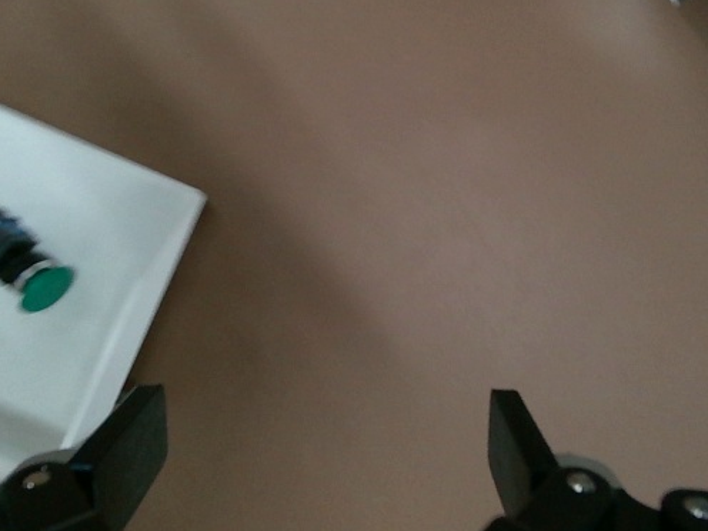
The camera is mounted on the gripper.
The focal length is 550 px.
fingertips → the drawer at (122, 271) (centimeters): 30
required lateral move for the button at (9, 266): left
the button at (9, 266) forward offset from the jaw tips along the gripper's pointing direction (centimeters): 20
